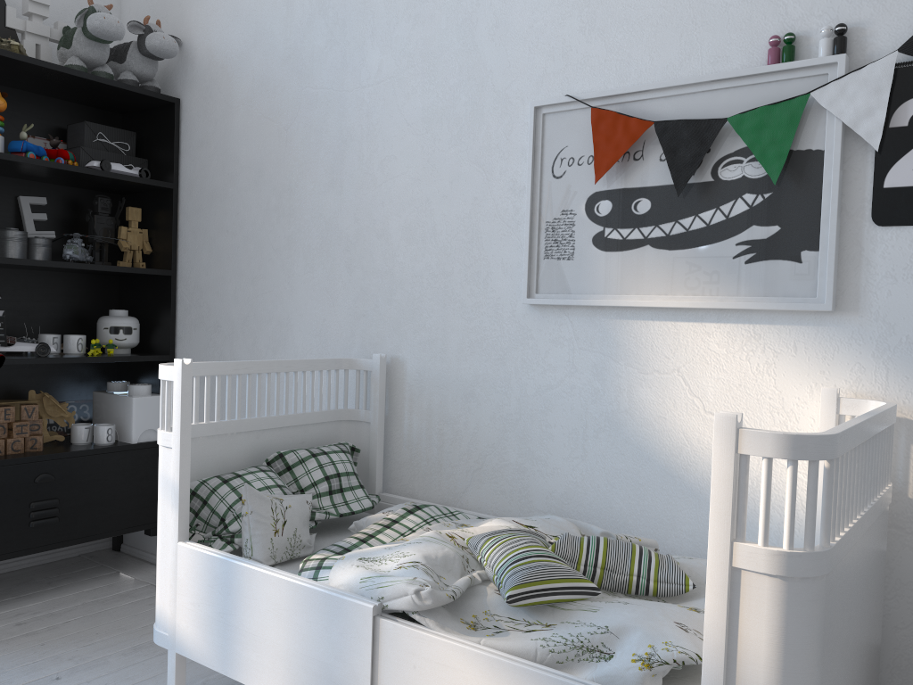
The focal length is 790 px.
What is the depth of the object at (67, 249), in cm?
266.3
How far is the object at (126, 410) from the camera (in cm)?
284.6
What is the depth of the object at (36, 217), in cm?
271.1
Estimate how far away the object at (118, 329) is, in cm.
281.4
